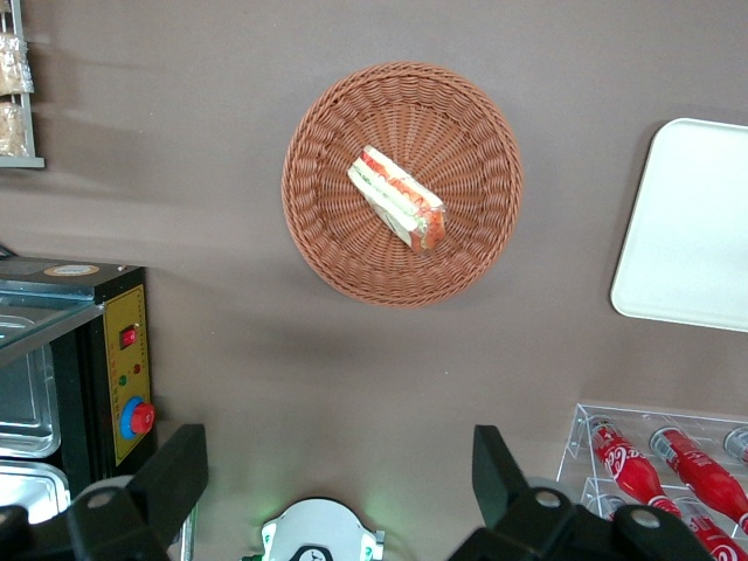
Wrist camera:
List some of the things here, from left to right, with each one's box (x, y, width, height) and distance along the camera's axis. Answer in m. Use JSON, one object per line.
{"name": "metal tray", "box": [0, 460, 70, 64], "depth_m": 0.596}
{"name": "metal tray", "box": [0, 345, 61, 113], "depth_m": 0.587}
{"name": "black yellow oven", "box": [0, 256, 155, 252], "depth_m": 0.547}
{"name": "brown wicker basket", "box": [283, 62, 239, 245], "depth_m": 0.573}
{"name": "packaged bread", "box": [348, 146, 98, 106], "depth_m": 0.487}
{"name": "clear plastic bin", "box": [556, 404, 192, 144], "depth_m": 0.708}
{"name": "red soda bottle", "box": [589, 415, 91, 102], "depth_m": 0.569}
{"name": "white tray", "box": [611, 118, 137, 213], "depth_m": 0.618}
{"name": "red soda bottle", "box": [650, 428, 98, 104], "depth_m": 0.577}

